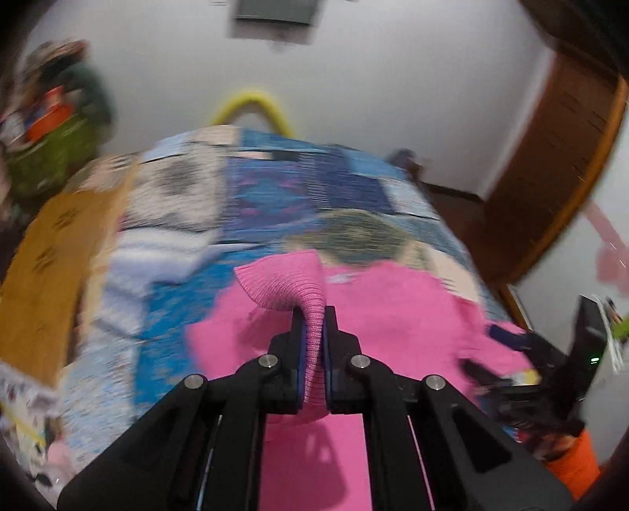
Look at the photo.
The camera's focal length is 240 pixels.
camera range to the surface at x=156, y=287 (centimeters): 33.6
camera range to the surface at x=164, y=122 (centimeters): 101.8
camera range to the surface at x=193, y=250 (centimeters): 41.4
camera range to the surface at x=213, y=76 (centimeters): 91.5
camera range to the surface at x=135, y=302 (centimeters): 29.8
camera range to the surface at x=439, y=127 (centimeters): 139.3
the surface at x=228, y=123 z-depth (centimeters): 115.0
